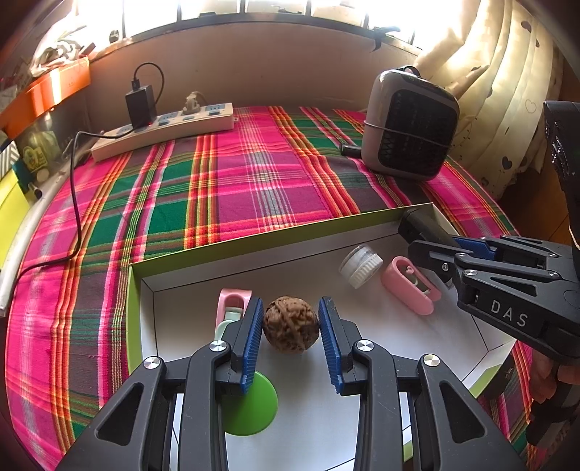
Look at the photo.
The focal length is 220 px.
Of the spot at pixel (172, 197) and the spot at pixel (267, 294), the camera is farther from the spot at pixel (172, 197).
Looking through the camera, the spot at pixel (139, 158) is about 10 inches away.
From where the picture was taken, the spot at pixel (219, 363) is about 3 inches away.
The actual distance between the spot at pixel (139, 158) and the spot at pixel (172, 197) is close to 5 inches.
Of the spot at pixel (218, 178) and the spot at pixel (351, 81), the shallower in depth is the spot at pixel (218, 178).
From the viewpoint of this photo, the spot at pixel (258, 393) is 3 inches away.
